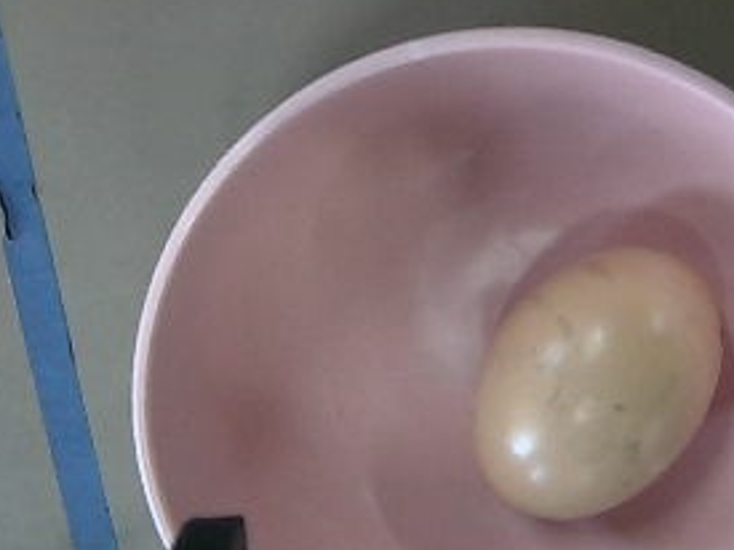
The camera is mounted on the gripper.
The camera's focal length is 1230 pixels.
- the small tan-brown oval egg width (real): 2 inches
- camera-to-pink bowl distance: 10 inches
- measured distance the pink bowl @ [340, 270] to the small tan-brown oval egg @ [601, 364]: 2 inches
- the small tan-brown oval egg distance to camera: 9 inches
